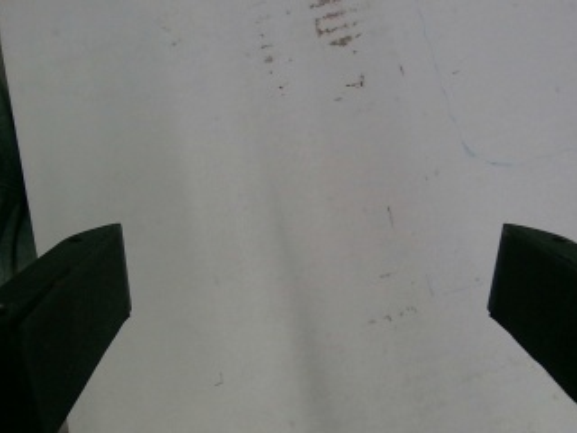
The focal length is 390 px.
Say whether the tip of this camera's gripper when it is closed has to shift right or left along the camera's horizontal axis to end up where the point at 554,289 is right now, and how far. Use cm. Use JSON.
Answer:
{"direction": "right", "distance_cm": 4.9}

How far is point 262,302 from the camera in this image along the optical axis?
25.7cm

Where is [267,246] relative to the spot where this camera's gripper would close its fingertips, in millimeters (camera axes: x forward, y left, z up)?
(149, 18, -13)

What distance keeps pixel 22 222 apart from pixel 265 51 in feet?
0.983

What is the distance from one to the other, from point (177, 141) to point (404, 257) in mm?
173

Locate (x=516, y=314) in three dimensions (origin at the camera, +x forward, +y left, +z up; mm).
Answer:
(92, -52, -23)

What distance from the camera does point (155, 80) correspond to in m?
0.272

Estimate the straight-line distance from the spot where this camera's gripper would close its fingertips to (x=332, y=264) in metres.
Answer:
0.153

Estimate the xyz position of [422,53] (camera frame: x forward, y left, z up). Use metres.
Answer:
(0.285, -0.096, 0.117)

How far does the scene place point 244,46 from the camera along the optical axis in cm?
27.8

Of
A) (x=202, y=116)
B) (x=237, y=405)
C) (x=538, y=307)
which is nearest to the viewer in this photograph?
(x=538, y=307)

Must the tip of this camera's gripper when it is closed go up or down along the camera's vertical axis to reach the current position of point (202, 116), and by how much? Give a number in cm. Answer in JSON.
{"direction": "up", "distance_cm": 7.6}

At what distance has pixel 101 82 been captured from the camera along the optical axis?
27.0 cm

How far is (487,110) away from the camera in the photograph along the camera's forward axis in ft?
0.923

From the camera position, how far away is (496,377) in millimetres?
258

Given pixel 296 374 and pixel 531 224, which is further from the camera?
pixel 531 224

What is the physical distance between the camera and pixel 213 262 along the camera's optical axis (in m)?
0.258

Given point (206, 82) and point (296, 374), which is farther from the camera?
point (206, 82)

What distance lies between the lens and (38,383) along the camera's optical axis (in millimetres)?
61

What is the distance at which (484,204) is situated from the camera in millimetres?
273

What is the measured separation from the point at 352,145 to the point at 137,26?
0.176 meters

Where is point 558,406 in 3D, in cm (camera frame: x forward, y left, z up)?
(25.8, -17.3, -12.3)

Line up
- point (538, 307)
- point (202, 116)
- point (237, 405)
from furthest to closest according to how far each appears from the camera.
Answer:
point (202, 116) > point (237, 405) > point (538, 307)

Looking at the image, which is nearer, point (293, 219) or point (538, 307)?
point (538, 307)

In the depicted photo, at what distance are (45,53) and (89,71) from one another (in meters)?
0.035

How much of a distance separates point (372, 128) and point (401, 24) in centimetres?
8.3

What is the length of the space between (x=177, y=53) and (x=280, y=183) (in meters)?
0.119
